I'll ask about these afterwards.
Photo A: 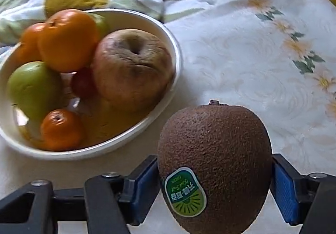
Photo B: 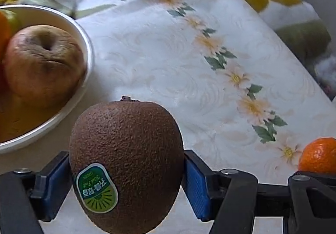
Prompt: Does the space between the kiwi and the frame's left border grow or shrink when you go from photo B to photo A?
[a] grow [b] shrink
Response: [a] grow

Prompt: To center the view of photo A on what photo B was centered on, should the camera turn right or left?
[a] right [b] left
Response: [a] right

